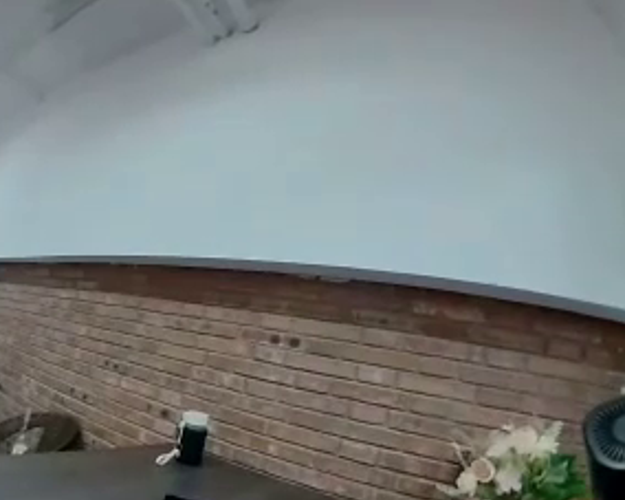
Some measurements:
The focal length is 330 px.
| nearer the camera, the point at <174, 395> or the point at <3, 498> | the point at <3, 498> |
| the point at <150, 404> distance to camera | 111.6 cm |
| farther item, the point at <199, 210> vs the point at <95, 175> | the point at <95, 175> |
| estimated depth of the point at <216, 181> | 131.4 cm |
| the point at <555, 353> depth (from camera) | 83.2 cm |
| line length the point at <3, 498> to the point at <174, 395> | 80.1 cm |
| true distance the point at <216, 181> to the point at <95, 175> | 89.6 cm |
